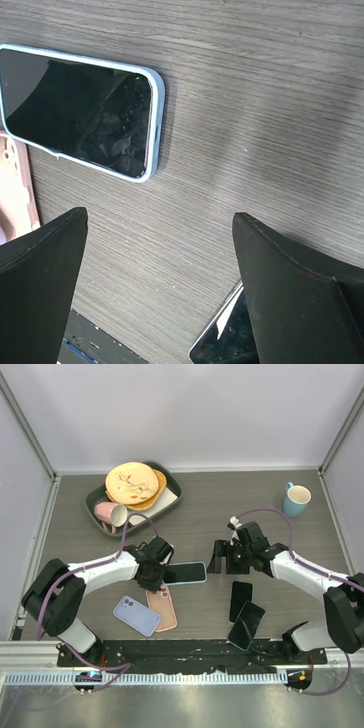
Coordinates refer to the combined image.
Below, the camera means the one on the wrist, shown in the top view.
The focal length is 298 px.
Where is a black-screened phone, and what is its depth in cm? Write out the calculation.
Position in the image: (76, 110)
Opposite edges: (67, 159), (86, 56)
Size in the image = sqrt((86 - 67)^2 + (159 - 56)^2) = 105 px
Actual size: about 7.7 cm
Depth = focal length * actual size / size in the image = 298 * 7.7 / 105 = 21.9 cm
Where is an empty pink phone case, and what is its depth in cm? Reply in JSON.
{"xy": [4, 186], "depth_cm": 30.5}
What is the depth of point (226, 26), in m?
0.15
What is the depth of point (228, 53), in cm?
15.9
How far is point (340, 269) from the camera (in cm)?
7.6
